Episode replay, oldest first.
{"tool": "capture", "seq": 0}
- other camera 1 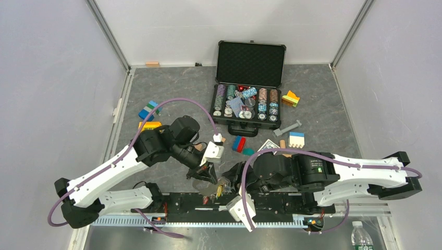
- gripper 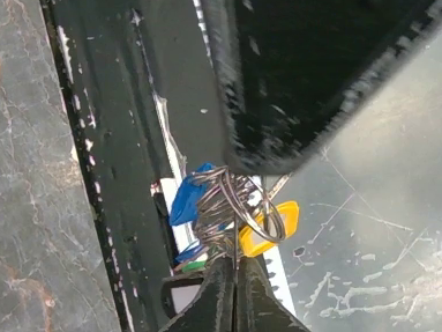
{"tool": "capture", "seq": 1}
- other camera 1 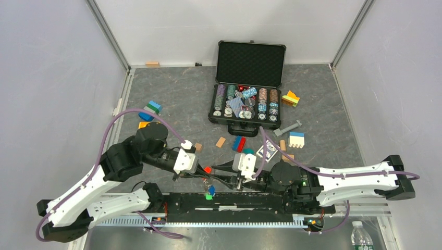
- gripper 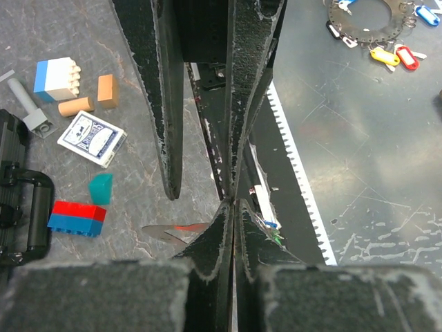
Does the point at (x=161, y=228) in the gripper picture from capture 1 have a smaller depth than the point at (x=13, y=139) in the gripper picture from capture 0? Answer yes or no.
no
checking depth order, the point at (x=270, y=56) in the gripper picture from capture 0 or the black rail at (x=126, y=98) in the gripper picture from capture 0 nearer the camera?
the point at (x=270, y=56) in the gripper picture from capture 0
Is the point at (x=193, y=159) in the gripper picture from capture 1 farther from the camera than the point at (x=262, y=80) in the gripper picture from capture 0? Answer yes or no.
yes
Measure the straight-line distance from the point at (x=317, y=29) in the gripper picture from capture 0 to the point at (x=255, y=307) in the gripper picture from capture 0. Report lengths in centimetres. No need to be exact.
around 6 cm
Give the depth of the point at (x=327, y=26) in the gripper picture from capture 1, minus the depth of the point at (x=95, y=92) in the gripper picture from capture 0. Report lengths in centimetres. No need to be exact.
14 cm
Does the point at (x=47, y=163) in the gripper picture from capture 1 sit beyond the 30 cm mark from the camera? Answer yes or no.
yes
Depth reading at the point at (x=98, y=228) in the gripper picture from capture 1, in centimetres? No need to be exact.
around 44 cm
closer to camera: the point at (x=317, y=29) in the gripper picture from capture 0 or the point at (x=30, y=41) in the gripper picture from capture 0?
the point at (x=317, y=29) in the gripper picture from capture 0
